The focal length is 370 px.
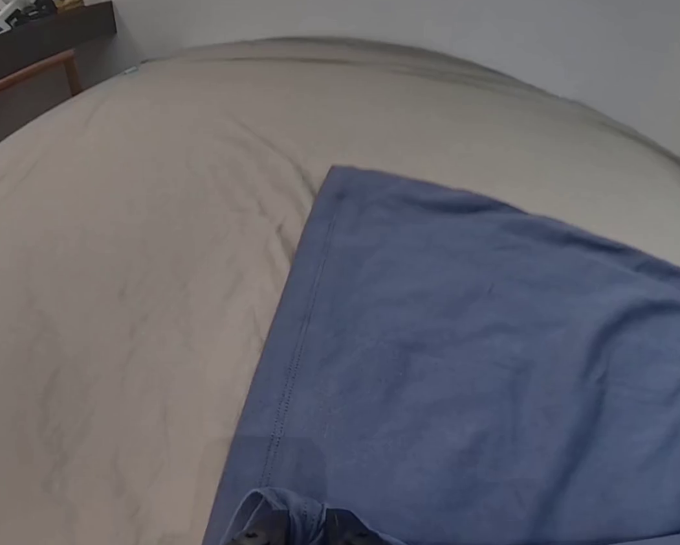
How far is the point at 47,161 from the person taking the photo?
1.220ft

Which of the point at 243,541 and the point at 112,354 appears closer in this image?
the point at 243,541

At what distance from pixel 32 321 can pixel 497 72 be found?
1.207m

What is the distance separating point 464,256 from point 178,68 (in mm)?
830

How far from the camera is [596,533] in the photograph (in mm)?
119

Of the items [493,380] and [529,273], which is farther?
[529,273]

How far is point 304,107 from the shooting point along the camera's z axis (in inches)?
18.97

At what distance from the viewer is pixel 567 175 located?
42.7 cm

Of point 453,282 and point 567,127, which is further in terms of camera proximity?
point 567,127

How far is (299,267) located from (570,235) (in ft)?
0.839

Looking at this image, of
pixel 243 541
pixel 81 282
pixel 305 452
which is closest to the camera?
pixel 243 541

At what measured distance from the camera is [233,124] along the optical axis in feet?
1.386

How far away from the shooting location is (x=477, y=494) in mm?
133

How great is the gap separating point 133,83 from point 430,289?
0.803 metres

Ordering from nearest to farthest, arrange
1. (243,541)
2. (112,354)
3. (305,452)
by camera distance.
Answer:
(243,541), (305,452), (112,354)

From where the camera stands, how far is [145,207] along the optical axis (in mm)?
278

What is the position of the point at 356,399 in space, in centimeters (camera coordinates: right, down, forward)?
(0.8, 5.9, 16.4)

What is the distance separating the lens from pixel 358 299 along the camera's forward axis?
21.4 cm

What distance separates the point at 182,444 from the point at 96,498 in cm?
4.8

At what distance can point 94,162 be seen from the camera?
0.352 meters

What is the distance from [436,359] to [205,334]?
0.124 meters

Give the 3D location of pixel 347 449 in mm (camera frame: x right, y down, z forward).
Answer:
(4, 75, 145)

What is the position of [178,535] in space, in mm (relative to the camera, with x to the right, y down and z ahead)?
(-63, 101, 108)
